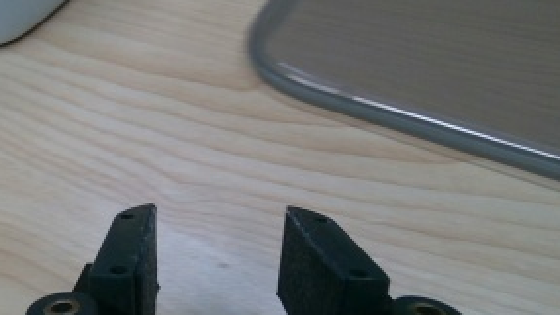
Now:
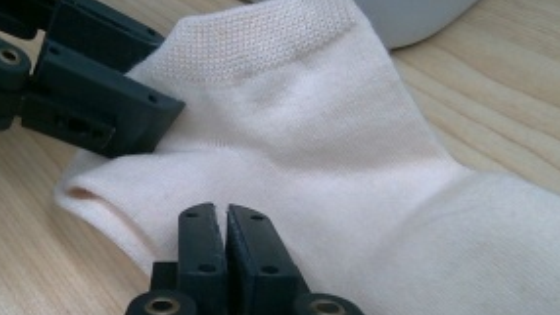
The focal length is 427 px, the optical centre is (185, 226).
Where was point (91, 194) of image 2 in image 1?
out of view
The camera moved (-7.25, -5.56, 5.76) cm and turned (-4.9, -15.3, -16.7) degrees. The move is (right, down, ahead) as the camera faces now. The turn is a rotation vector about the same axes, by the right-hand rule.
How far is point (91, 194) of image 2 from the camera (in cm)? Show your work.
In image 1: out of view, so can't triangulate
Depth by eye ~ 10.7 cm
